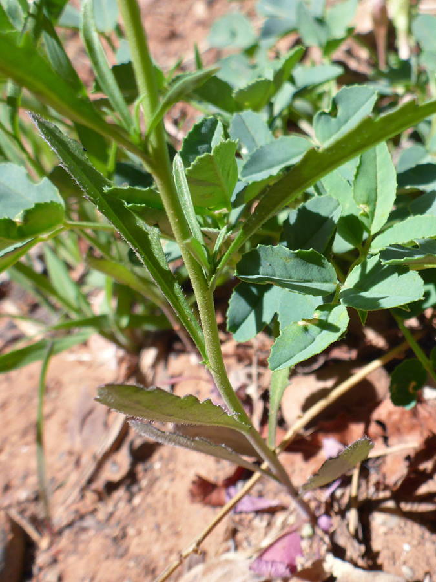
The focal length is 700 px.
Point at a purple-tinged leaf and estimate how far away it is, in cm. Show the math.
Location: (252, 502)
Edges: (226, 497), (282, 508)
Apparent size = sqrt((282 - 226)^2 + (508 - 497)^2) = 57 px
True size ≈ 1.5 cm
Depth = focal length * true size / apparent size = 700 * 1.5 / 57 = 18.4 cm
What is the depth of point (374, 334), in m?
0.187
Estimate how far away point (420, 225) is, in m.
0.134
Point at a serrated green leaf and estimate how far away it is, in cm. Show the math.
Location: (123, 224)
Edges: (35, 116), (206, 358)
Apparent size = sqrt((206 - 35)^2 + (358 - 116)^2) = 296 px
True size ≈ 5.6 cm
Depth = focal length * true size / apparent size = 700 * 5.6 / 296 = 13.2 cm
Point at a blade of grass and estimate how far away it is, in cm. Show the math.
Location: (41, 441)
Edges: (49, 343), (50, 529)
Apparent size = sqrt((50 - 49)^2 + (529 - 343)^2) = 186 px
True size ≈ 5.0 cm
Depth = focal length * true size / apparent size = 700 * 5.0 / 186 = 18.8 cm
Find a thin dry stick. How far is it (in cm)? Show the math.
Location: (354, 501)
Edges: (352, 535), (358, 463)
Apparent size = sqrt((358 - 352)^2 + (535 - 463)^2) = 72 px
True size ≈ 1.8 cm
Depth = focal length * true size / apparent size = 700 * 1.8 / 72 = 17.5 cm
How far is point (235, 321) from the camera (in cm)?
14.8
